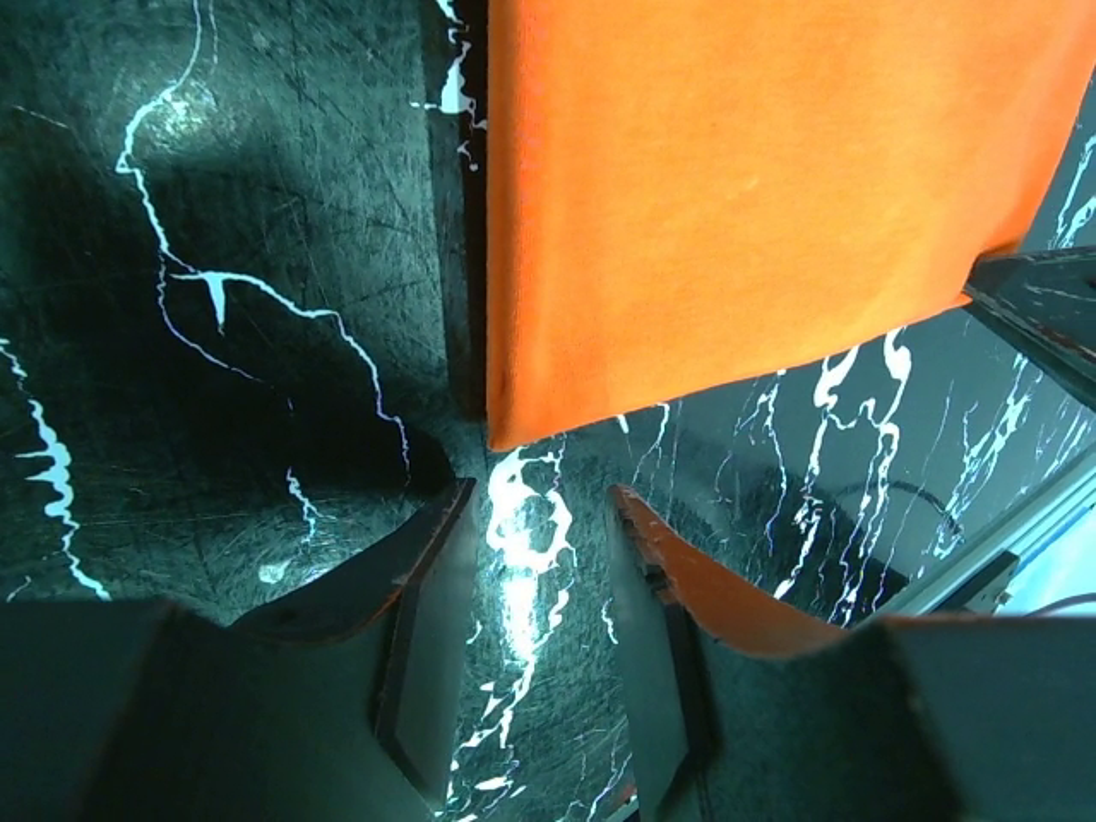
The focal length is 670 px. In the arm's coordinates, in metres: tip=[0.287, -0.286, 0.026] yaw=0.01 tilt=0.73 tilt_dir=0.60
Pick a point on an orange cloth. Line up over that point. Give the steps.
Orange cloth: at (740, 189)
Spot straight below the gripper: (504, 473)
Error right in the image ≈ 0.055 m
Error up in the image ≈ 0.063 m
Image right, in the arm's axes = (cos(yaw), sin(yaw)) = (cos(0.01), sin(0.01)) = (1.000, 0.010)
Image up, in the arm's axes = (-sin(yaw), cos(yaw)) = (-0.010, 1.000)
Move = error right * image right + error up * image up = 0.055 * (1.000, 0.010) + 0.063 * (-0.010, 1.000) = (0.054, 0.064) m
Goal = tip + move = (0.287, -0.286) + (0.054, 0.064) = (0.341, -0.222) m
Distance to move = sqrt(0.054^2 + 0.064^2) = 0.084 m
Lined up before the move (within 0.02 m)? 0.084 >= 0.02, so no
